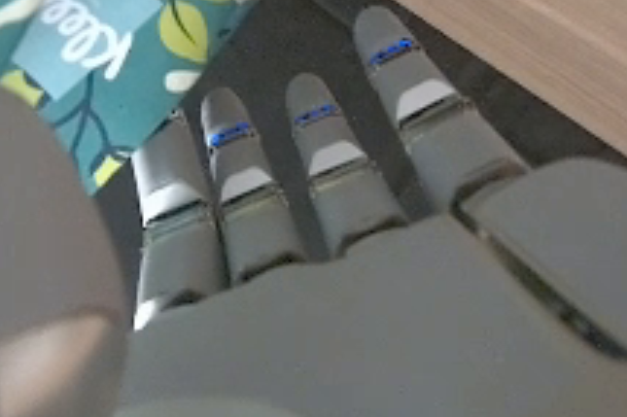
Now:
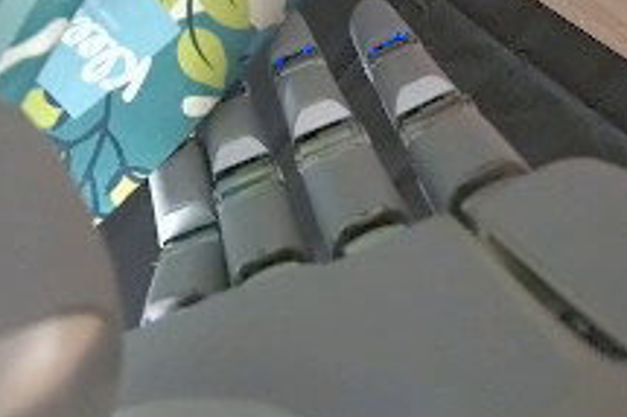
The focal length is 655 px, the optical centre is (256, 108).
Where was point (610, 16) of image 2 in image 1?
out of view
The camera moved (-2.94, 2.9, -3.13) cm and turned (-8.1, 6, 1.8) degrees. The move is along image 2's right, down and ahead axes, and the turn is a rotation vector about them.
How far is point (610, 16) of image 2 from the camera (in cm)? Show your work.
In image 1: out of view, so can't triangulate
Depth by eye ≈ 53.0 cm
